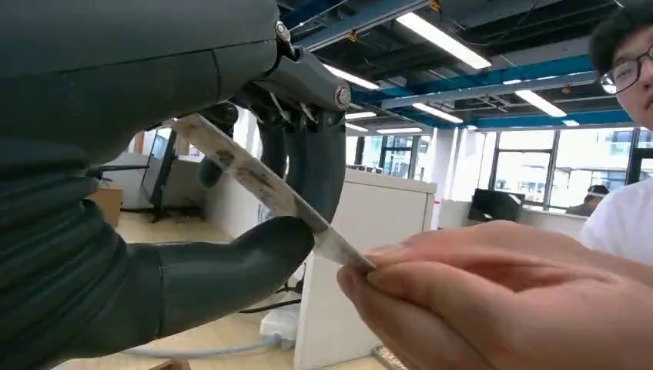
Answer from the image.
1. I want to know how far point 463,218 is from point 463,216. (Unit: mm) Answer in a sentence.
The vector from point 463,218 to point 463,216 has a length of 19 millimetres.
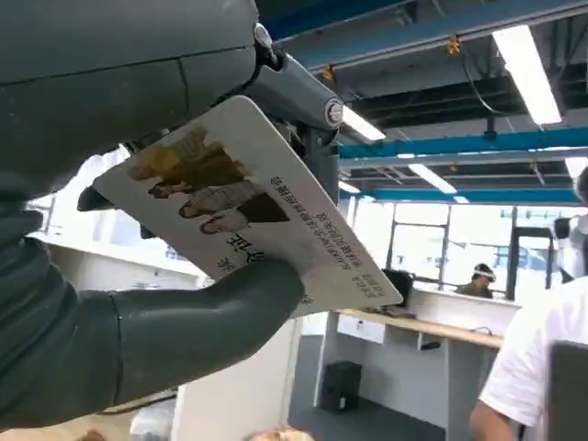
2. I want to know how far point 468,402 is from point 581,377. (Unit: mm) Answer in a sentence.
The vector from point 468,402 to point 581,377 has a length of 2293 millimetres.
